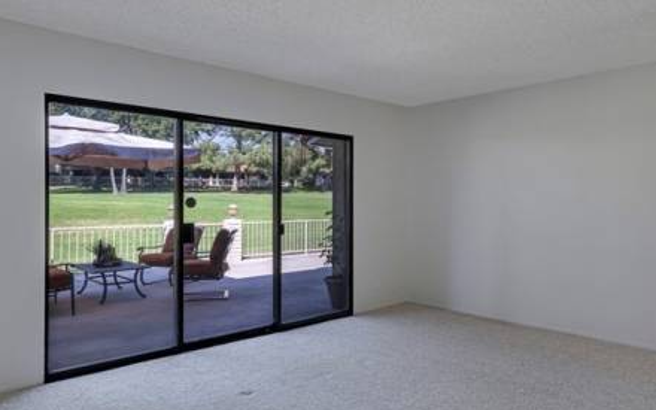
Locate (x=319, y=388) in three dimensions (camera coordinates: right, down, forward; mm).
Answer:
(-34, 1271, 3601)

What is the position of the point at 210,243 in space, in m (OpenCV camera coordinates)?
(-1.12, 0.38, 5.21)

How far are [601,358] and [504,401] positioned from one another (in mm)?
1364

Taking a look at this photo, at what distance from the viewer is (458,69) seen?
455 cm

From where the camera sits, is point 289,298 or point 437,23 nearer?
point 437,23

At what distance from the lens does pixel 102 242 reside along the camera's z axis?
4.47m

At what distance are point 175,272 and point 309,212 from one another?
162 cm

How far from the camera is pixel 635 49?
12.6 ft

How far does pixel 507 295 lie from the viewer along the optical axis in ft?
17.5

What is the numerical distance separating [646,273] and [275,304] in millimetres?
3505

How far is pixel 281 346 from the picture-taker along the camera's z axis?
4.63 meters

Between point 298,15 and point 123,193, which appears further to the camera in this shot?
point 123,193

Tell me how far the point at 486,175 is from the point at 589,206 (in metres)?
1.20

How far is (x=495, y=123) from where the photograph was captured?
5455 millimetres

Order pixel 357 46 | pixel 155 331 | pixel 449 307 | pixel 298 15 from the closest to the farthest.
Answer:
pixel 298 15 → pixel 357 46 → pixel 155 331 → pixel 449 307

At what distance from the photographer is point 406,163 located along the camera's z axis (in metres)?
6.40

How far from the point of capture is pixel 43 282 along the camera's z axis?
386cm

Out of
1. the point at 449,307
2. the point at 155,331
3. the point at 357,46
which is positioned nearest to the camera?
the point at 357,46

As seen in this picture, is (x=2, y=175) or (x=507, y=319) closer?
(x=2, y=175)

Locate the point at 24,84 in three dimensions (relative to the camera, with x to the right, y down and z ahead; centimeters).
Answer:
(-208, -84, 377)

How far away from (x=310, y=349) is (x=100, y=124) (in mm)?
2515

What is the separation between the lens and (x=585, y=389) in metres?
3.39

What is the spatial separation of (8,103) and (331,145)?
3.03 metres
